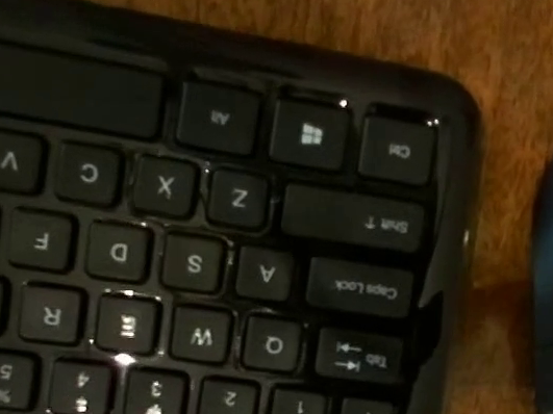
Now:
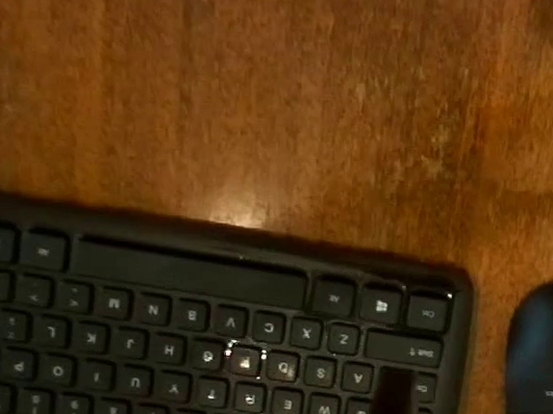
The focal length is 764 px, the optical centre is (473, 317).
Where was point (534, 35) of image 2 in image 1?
out of view
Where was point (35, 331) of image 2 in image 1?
out of view
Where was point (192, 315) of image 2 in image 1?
out of view
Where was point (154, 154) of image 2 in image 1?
out of view
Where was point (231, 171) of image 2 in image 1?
out of view
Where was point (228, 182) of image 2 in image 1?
out of view
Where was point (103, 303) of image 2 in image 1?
out of view
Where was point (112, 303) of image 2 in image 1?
out of view
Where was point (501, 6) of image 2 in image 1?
out of view
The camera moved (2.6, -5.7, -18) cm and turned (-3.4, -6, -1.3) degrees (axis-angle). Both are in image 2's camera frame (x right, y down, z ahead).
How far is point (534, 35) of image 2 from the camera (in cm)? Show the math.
In image 1: out of view, so can't triangulate
Estimated depth ≈ 37.1 cm
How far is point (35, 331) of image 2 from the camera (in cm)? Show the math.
In image 1: out of view, so can't triangulate
Estimated depth ≈ 37.6 cm
